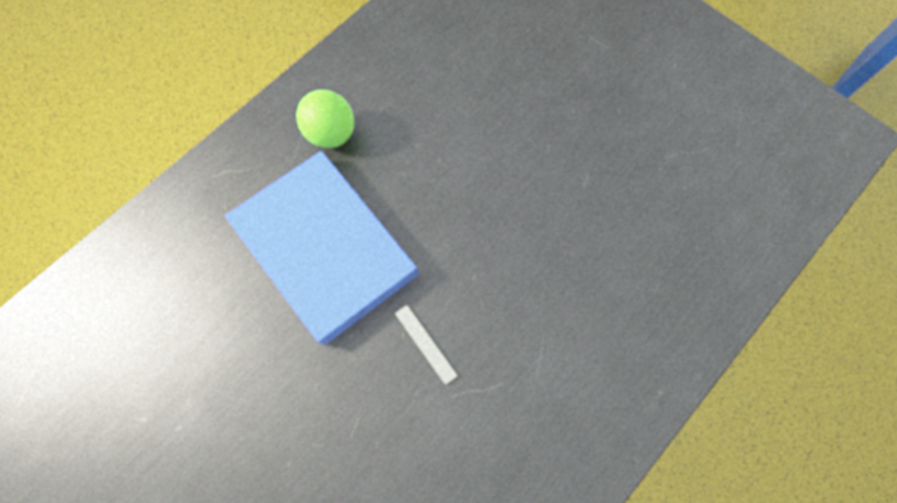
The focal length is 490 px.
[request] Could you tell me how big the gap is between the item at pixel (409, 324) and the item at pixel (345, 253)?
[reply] 1.9 centimeters.
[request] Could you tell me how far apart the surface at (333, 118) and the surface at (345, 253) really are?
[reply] 13.8 centimeters.
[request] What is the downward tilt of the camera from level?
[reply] 70 degrees.
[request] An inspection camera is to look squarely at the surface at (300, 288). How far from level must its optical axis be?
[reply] 90 degrees.
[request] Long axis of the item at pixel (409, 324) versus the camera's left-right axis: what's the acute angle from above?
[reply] 55 degrees.
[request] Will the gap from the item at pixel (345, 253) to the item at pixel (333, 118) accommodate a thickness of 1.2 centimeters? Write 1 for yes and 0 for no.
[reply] 0
